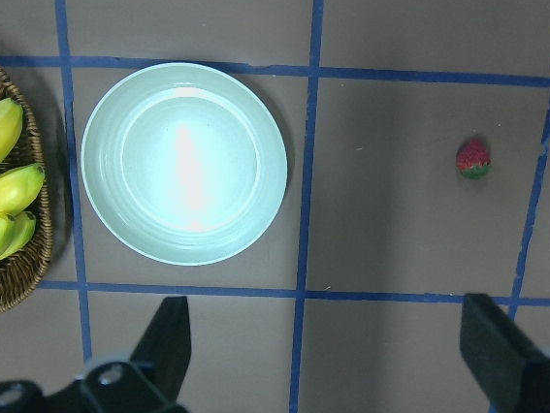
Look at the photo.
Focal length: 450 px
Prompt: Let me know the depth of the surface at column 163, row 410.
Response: 8.2 cm.

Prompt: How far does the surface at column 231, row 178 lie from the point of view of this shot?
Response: 45.5 cm.

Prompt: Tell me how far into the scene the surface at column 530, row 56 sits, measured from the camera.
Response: 42.3 cm.

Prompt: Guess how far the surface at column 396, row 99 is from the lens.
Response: 43.7 cm.

